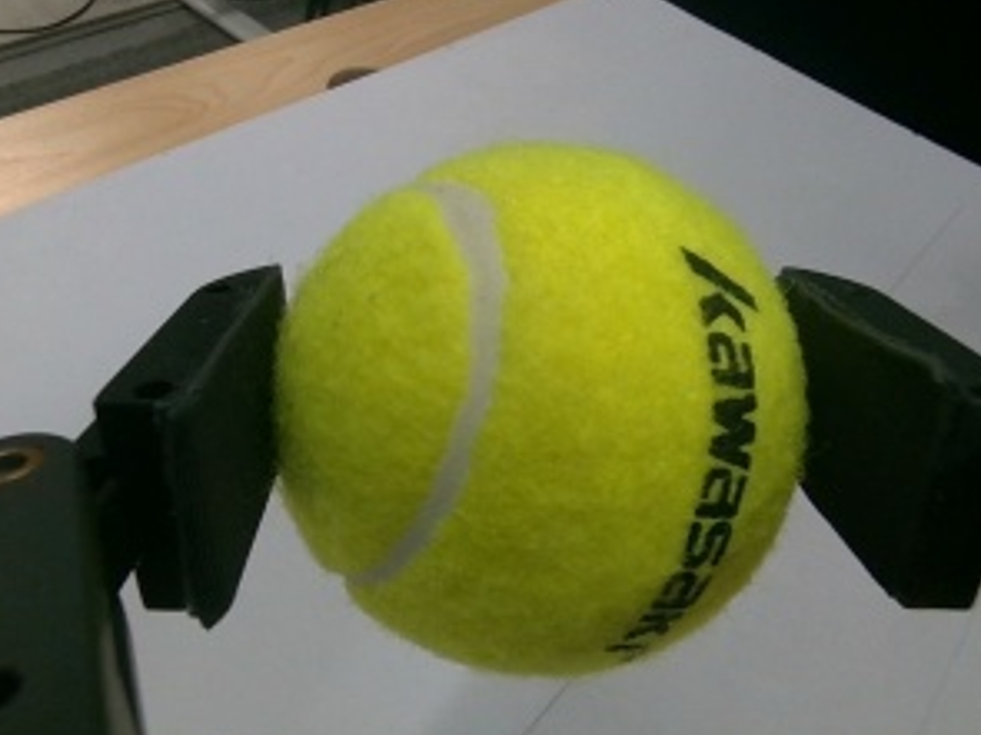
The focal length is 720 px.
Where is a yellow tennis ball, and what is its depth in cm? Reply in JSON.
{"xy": [543, 400], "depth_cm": 7.6}
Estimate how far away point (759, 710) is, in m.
0.227
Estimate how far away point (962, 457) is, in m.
0.077
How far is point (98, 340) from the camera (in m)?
0.279
